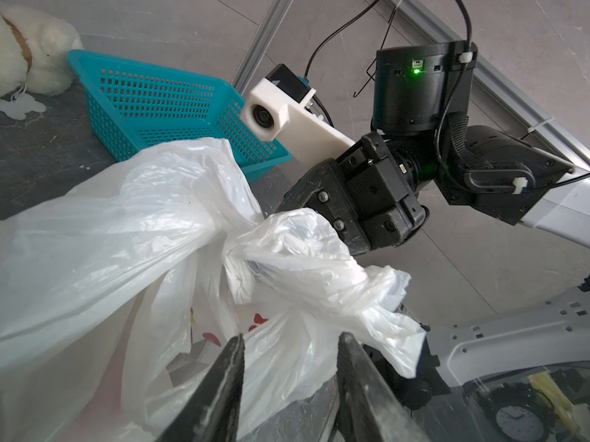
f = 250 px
What would it take, sideways and vertically, for the arm to point at the knot located at <240, 268>?
Approximately 26 mm left and 7 mm up.
how much further forward from the gripper tips to the knot located at <240, 268>
Something like 38 mm.
